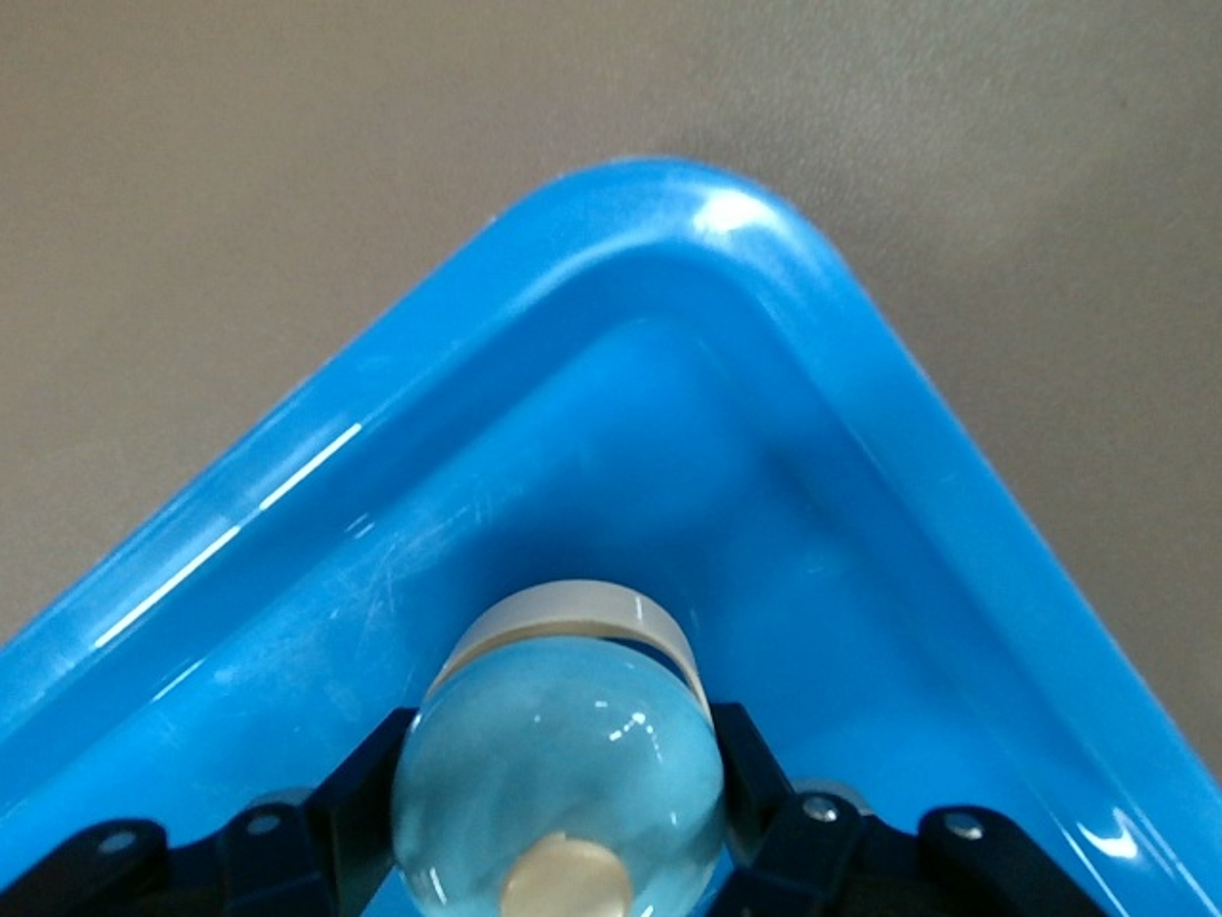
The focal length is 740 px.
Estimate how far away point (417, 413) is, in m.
0.12
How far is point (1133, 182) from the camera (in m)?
0.14
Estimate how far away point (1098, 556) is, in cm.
15.1
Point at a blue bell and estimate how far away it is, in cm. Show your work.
Pixel: (562, 757)
Edges: (403, 747), (716, 747)
Size in pixels = 716 - 403 = 313 px
True size ≈ 5.1 cm
Distance = focal length · true size / size in pixels = 740 · 5.1 / 313 = 12.1 cm
